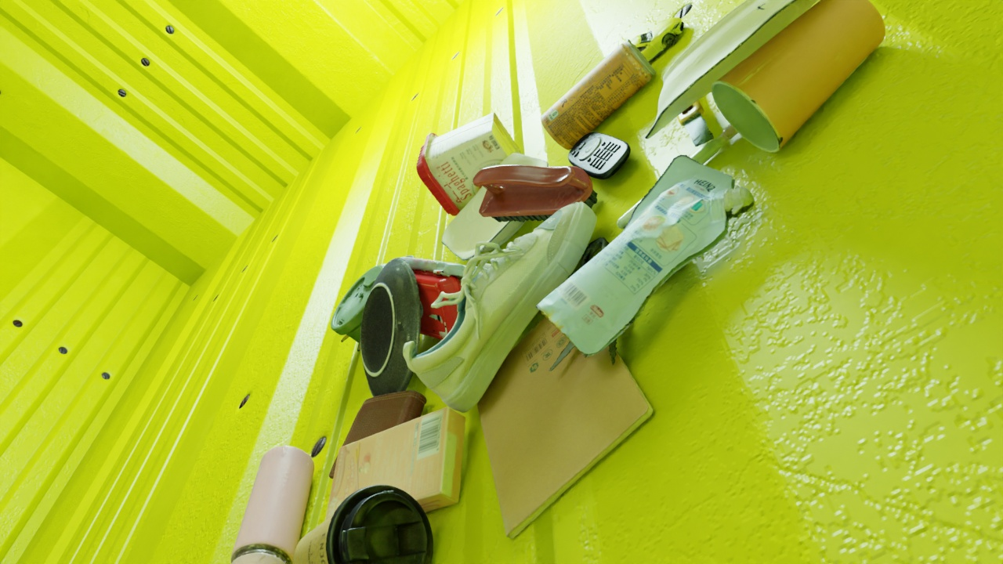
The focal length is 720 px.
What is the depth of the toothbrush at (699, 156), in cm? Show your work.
Edges: (619, 228), (734, 129)
Actual size across the line of sight ≈ 14.3 cm
Apparent size = √((734 - 619)² + (228 - 129)²) = 152 px
Distance from the camera = focal length · actual size / apparent size = 720 · 14.3 / 152 = 67.7 cm
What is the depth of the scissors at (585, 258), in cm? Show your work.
Edges: (605, 238), (612, 362)
Actual size across the line of sight ≈ 11.0 cm
Apparent size = √((612 - 605)² + (362 - 238)²) = 124 px
Distance from the camera = focal length · actual size / apparent size = 720 · 11.0 / 124 = 63.9 cm
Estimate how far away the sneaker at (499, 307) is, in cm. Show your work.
Edges: (578, 202), (434, 393)
Actual size across the line of sight ≈ 23.4 cm
Apparent size = √((578 - 434)² + (393 - 202)²) = 239 px
Distance from the camera = focal length · actual size / apparent size = 720 · 23.4 / 239 = 70.5 cm
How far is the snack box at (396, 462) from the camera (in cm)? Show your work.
Edges: (335, 463), (462, 463)
Actual size across the line of sight ≈ 12.0 cm
Apparent size = 462 - 335 = 127 px
Distance from the camera = focal length · actual size / apparent size = 720 · 12.0 / 127 = 68.0 cm
